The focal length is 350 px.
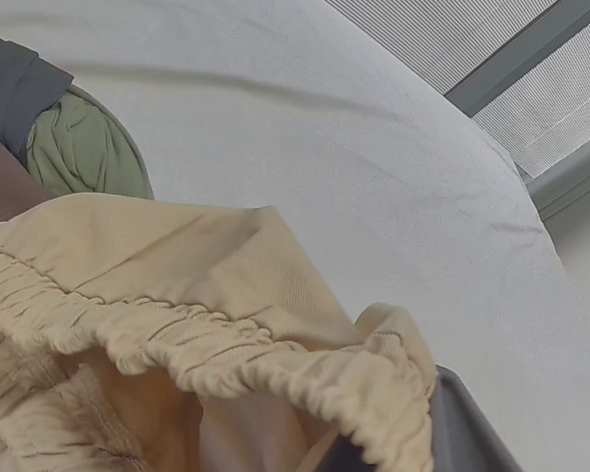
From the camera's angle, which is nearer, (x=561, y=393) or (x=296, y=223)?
(x=296, y=223)

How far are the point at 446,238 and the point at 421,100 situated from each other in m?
0.580

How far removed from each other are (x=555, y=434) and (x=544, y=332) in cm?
25.6

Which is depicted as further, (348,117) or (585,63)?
(585,63)

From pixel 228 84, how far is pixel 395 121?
0.437m

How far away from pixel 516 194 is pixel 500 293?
0.699 meters

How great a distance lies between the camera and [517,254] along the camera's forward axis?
0.805 m

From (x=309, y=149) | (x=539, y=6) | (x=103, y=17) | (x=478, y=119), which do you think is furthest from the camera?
(x=478, y=119)

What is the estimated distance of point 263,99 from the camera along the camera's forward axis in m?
0.501

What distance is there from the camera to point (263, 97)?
505mm

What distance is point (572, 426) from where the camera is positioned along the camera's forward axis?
530 mm

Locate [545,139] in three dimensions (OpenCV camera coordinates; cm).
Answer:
(122.4, -46.9, 139.7)

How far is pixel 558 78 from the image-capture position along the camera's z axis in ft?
3.675

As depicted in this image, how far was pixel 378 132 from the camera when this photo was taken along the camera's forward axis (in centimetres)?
67.7

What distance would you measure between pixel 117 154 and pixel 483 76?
4.689 ft

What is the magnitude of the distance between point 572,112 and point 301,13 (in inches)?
55.08

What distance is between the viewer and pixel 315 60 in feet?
2.189

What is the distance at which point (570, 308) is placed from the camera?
2.814 feet

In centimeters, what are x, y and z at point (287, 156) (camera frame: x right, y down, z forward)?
(-1.2, -10.5, 47.3)

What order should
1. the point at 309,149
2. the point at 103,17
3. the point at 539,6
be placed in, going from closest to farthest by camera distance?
the point at 103,17 < the point at 309,149 < the point at 539,6

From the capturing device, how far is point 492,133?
139.3 cm

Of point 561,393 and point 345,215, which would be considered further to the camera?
point 561,393

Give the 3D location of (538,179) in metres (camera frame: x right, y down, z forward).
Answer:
(1.274, -0.278, 1.547)
